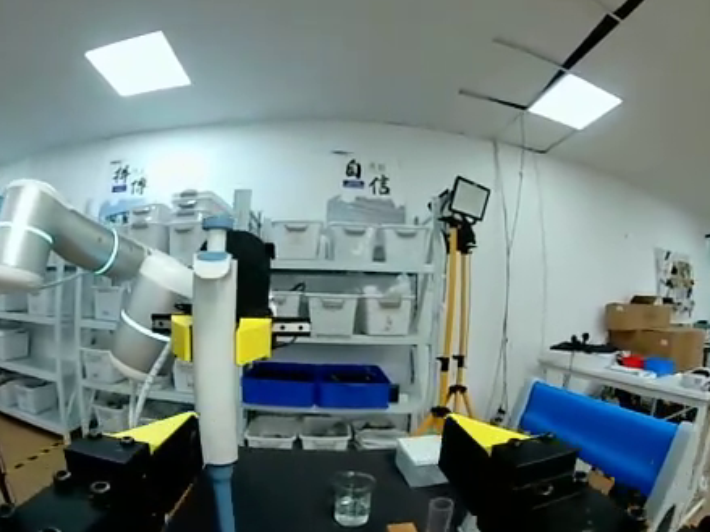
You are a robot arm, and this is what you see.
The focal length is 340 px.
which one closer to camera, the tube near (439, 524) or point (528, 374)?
tube near (439, 524)
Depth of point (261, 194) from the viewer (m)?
2.5
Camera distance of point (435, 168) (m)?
2.7
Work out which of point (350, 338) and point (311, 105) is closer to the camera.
point (350, 338)
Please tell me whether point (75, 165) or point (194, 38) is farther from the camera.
point (75, 165)
